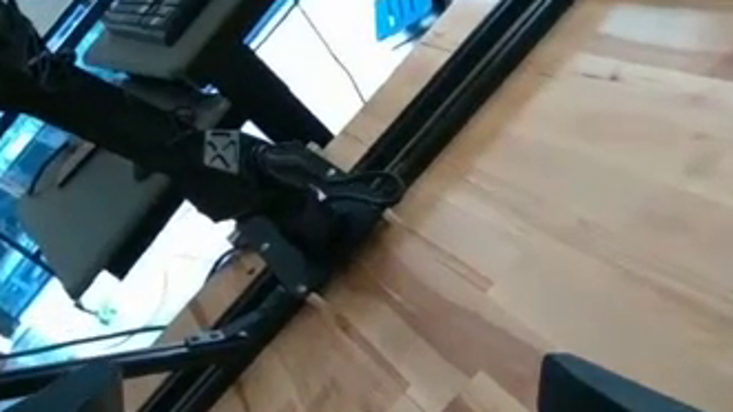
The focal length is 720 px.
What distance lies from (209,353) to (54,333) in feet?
9.336

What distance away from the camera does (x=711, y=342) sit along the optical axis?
1.424 ft

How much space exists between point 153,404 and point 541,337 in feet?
1.384

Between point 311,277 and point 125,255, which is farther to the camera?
point 125,255

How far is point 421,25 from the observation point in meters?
2.709

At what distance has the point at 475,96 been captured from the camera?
0.723 m

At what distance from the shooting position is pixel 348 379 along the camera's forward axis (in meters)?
0.598

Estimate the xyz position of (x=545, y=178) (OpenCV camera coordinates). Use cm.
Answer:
(14.1, -2.1, 60.5)

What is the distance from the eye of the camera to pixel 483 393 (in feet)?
1.662

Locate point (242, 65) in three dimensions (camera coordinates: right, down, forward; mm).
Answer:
(-180, -201, 1032)

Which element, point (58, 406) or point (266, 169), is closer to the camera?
point (58, 406)

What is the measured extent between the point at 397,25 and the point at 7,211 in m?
1.936

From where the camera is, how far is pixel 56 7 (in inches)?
115.73

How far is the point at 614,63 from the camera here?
2.101ft

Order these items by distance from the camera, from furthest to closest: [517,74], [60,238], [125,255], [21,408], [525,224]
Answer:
[60,238] → [125,255] → [517,74] → [525,224] → [21,408]

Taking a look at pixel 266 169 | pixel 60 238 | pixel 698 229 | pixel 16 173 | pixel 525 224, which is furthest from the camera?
pixel 16 173

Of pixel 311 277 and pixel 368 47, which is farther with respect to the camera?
pixel 368 47

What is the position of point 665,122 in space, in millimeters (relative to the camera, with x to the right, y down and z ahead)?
(215, -59, 564)

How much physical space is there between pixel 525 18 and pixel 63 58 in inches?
17.36

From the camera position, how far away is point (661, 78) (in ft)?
1.948

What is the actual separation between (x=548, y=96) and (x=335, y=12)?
278.0cm

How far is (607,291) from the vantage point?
19.67 inches

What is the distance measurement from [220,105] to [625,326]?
2.293 ft
